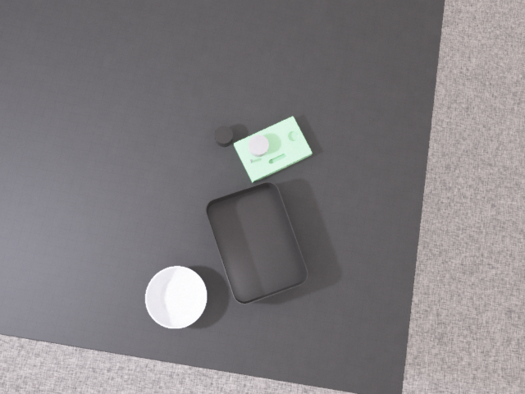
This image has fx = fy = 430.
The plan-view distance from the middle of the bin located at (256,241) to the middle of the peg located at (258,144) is 173 mm.
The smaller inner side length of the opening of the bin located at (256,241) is 129 mm.
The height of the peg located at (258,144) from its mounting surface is 18 mm.
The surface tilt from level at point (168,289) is 0 deg.
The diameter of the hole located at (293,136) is 19 mm.
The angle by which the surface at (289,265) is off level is 0 deg.
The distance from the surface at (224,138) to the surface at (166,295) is 295 mm.
